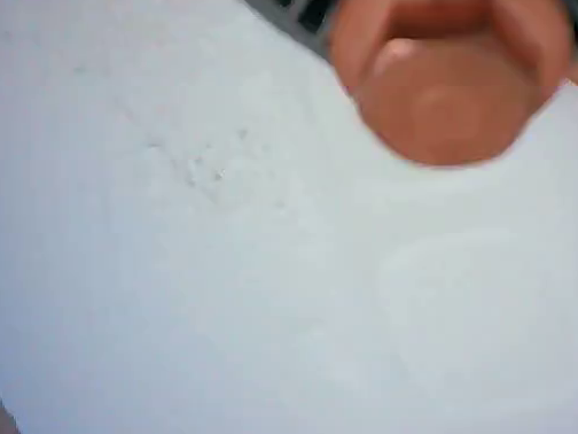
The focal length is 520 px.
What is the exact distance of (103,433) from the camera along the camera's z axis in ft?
0.73

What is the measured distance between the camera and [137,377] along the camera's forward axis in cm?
23.4

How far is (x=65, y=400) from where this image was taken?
0.23 meters

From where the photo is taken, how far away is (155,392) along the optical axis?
23.5cm
